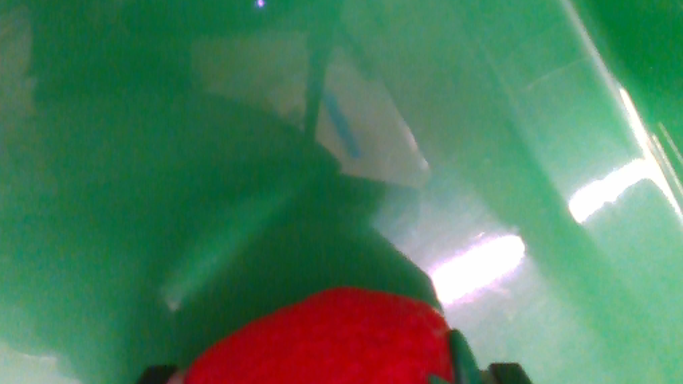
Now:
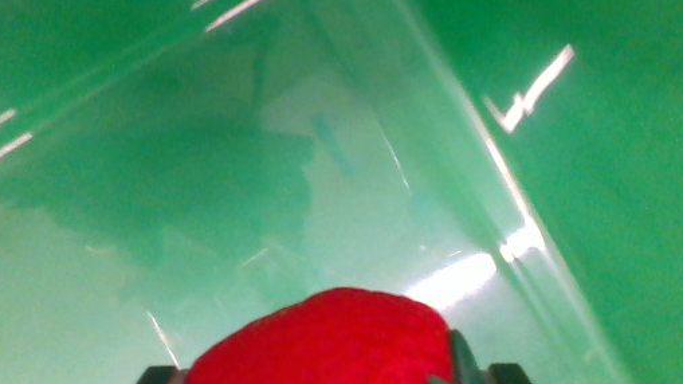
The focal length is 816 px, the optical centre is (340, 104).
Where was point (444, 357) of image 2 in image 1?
on the gripper
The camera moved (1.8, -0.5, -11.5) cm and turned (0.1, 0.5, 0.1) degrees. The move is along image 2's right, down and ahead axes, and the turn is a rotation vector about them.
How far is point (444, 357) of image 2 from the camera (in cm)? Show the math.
Match in image 1: it moves with the camera, so can't triangulate
Depth by eye ≈ 13.3 cm
